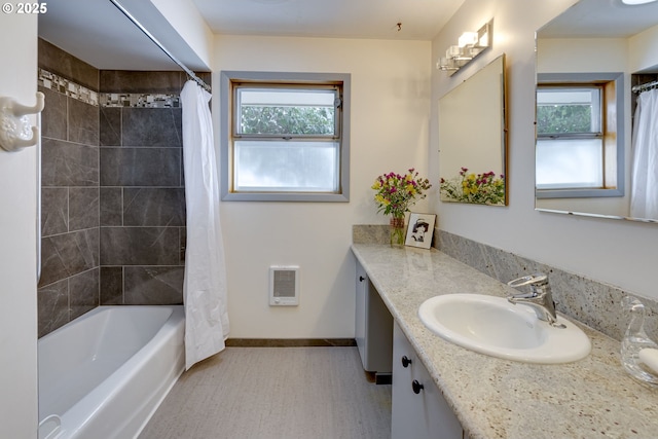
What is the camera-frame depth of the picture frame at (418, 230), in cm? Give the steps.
Edges: (423, 213), (417, 247)
True size across the line of sight ≈ 25.4 cm
Size in pixels = √((423 - 417)² + (247 - 213)²) = 35 px
Focal length ≈ 320 px
Distance = focal length · true size / size in pixels = 320 · 25.4 / 35 = 232.2 cm
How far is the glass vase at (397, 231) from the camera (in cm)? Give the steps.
Edges: (397, 217), (396, 244)
True size across the line of sight ≈ 20.3 cm
Size in pixels = √((397 - 396)² + (244 - 217)²) = 27 px
Distance = focal length · true size / size in pixels = 320 · 20.3 / 27 = 240.6 cm
